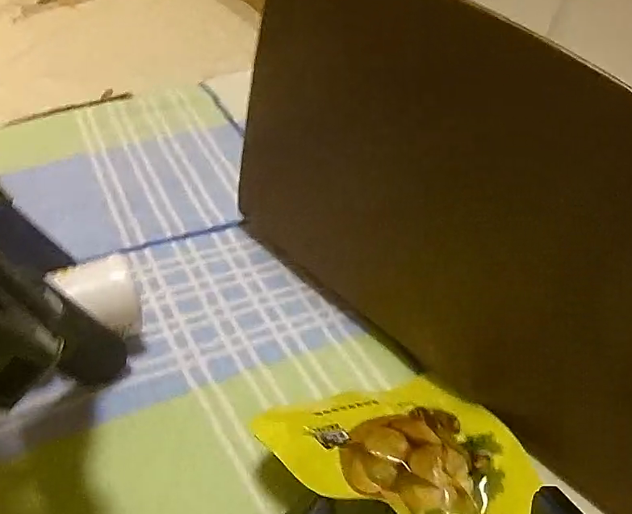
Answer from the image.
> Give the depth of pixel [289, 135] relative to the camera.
20.2 cm.
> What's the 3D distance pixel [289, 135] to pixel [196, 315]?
6.8 cm.
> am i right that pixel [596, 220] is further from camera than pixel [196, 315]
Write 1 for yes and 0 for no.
0
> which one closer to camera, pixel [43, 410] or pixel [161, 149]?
Pixel [43, 410].
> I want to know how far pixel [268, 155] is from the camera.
21.5 cm.
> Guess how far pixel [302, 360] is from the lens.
20.0 cm.
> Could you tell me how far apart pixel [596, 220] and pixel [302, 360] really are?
10.6 cm.
